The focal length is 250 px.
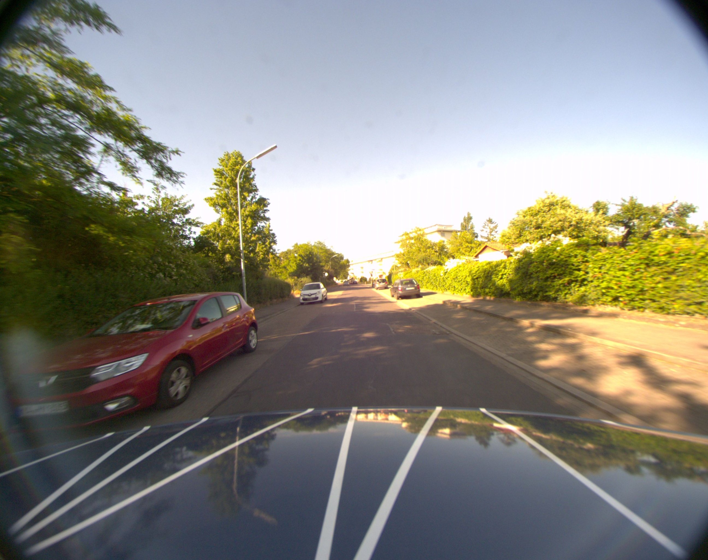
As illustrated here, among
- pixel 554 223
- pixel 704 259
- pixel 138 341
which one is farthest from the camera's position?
pixel 554 223

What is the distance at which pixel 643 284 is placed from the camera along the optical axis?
5.88 m

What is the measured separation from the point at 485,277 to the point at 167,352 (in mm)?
12526

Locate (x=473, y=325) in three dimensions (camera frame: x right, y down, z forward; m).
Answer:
(3.86, 1.39, 8.16)

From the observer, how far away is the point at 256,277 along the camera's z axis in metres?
17.8

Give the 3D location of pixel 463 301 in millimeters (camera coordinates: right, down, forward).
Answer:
(5746, 993, 13167)

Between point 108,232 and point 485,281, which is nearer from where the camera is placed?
point 108,232

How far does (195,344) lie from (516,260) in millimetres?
10770

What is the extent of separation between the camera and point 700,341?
15.1ft

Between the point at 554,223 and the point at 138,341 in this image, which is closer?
the point at 138,341

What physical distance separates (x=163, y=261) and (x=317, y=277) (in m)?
30.7

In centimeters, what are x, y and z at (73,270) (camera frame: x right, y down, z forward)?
(-747, -32, 660)

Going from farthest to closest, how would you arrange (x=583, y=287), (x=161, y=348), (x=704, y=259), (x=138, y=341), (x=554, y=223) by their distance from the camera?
(x=554, y=223), (x=583, y=287), (x=704, y=259), (x=138, y=341), (x=161, y=348)

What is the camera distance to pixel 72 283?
19.4 feet

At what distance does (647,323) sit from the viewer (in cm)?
564

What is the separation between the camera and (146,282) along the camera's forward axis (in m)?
8.70

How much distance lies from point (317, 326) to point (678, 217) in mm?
19224

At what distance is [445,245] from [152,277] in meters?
79.5

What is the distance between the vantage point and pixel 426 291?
22.3 meters

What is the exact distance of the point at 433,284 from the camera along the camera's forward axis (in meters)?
21.1

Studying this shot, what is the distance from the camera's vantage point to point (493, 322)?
8.19 meters

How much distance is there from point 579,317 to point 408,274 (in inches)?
942

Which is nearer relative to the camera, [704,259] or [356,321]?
[704,259]
